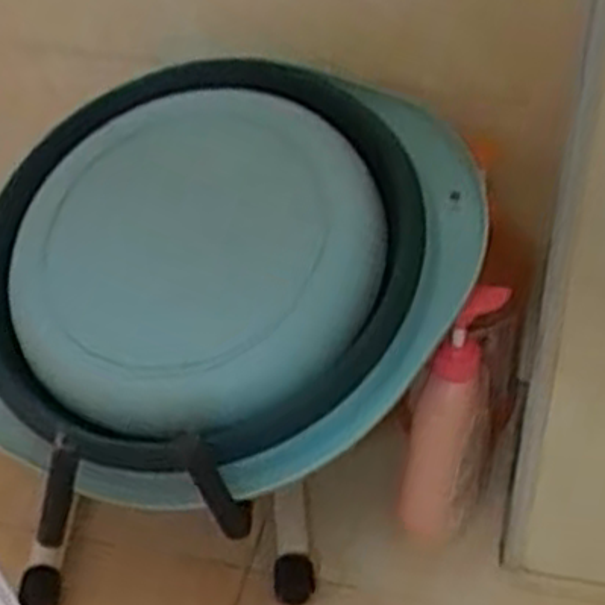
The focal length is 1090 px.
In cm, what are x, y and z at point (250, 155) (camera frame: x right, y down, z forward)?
(-3.8, -10.9, 82.5)

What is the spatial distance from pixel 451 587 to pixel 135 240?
36.1 centimetres

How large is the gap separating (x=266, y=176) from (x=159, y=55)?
21.5cm

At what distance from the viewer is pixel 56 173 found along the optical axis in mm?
872

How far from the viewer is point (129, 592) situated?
868 millimetres

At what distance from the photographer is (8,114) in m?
0.93

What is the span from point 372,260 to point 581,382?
0.17 m

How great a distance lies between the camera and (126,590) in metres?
0.87

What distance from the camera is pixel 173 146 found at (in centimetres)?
84.4

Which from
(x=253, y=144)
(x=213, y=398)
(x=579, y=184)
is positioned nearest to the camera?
(x=579, y=184)

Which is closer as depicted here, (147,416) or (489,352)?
(147,416)

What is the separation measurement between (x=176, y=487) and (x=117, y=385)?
8.2 cm

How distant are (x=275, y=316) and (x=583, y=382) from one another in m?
0.22

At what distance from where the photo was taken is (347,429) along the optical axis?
73.0 centimetres

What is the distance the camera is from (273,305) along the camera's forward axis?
0.77m

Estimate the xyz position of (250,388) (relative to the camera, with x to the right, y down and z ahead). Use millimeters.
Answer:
(-35, 59, 747)

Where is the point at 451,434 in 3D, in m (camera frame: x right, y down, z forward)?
(0.113, 0.100, 0.816)

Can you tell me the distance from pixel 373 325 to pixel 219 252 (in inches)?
5.33

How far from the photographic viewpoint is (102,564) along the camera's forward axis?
0.90 meters

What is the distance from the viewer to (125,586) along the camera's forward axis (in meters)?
0.88

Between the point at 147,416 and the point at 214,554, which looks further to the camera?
the point at 214,554

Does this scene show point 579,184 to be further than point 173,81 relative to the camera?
No

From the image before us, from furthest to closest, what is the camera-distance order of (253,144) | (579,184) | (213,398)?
(253,144) > (213,398) > (579,184)
